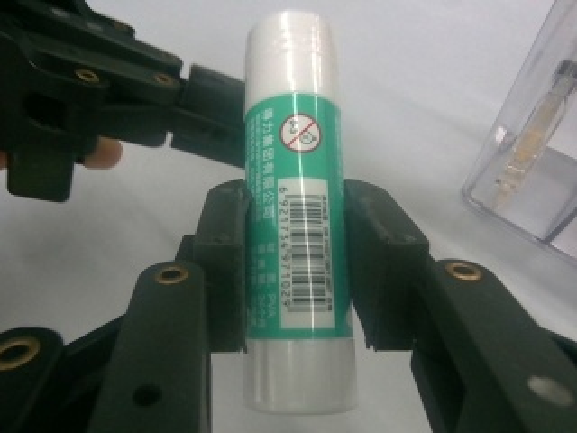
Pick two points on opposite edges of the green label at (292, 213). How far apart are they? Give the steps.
Actual span ≈ 5.8 cm
Endpoints: (286, 94), (300, 337)
Span in the image = √((300 − 286)² + (337 − 94)²) = 243 px
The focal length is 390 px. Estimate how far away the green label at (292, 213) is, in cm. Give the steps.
Depth = focal length × actual span / span in the image = 390 × 5.8 / 243 = 9.3 cm
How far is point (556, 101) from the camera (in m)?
0.132
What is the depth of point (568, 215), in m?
0.157
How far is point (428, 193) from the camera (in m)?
0.197
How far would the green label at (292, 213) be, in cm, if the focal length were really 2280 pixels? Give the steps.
Depth = focal length × actual span / span in the image = 2280 × 5.8 / 243 = 54.4 cm
